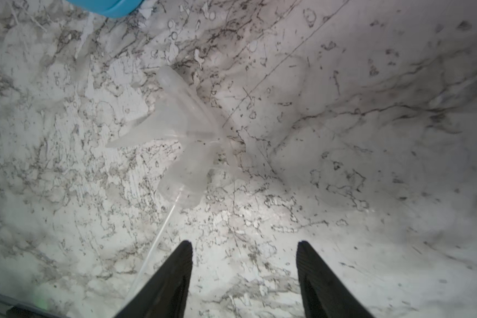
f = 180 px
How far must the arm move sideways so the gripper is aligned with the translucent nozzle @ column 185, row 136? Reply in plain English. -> Close to 5.0 cm to the left.
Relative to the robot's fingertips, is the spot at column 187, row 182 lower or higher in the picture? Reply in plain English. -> In the picture, the spot at column 187, row 182 appears higher than the robot's fingertips.
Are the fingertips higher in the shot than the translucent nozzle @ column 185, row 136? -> No.
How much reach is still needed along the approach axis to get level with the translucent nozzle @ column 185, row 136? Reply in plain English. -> Approx. 7.3 cm.
